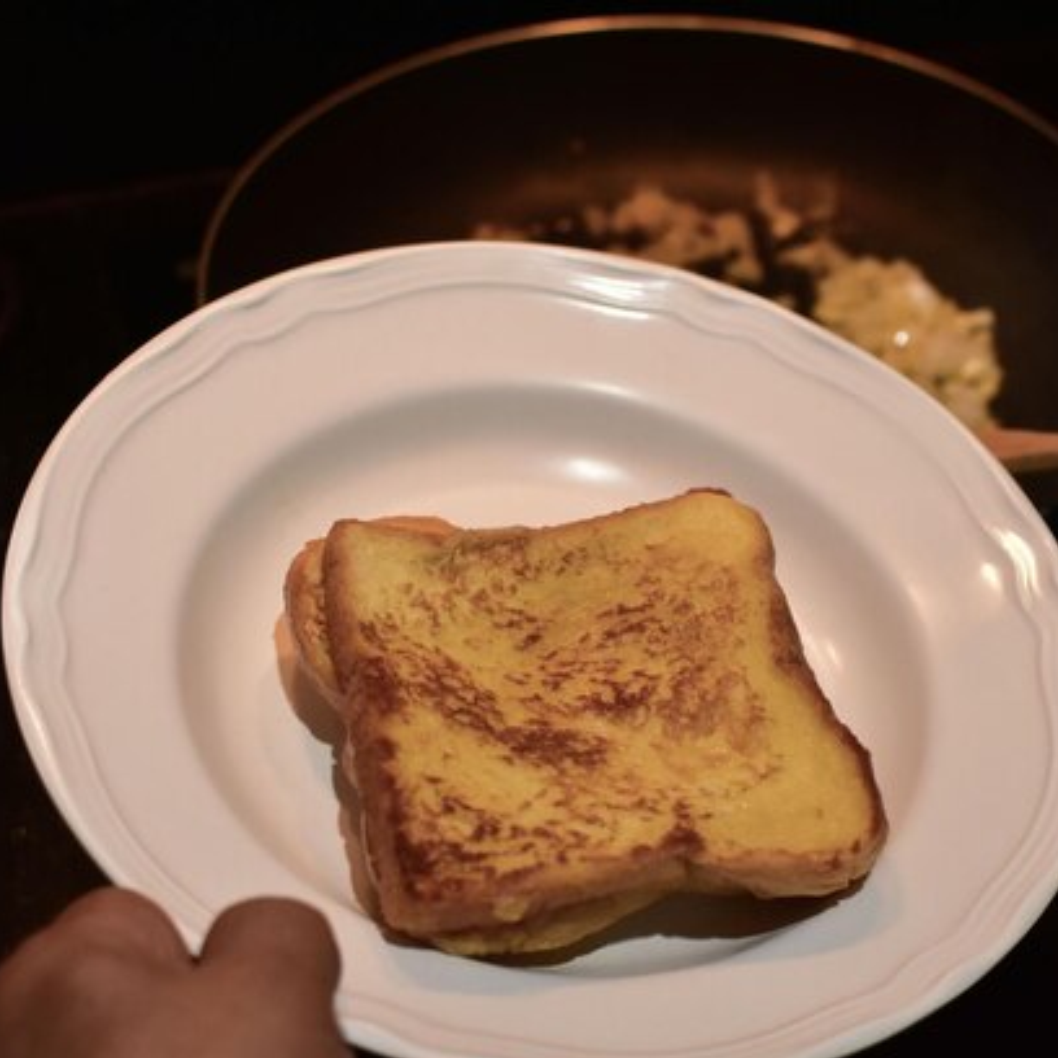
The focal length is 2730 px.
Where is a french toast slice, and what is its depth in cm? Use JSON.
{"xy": [576, 719], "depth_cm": 62.0}
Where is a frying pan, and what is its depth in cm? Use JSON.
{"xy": [714, 156], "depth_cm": 85.3}
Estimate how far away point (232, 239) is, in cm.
75.2
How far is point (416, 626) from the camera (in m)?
0.632
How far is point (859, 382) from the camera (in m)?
0.702
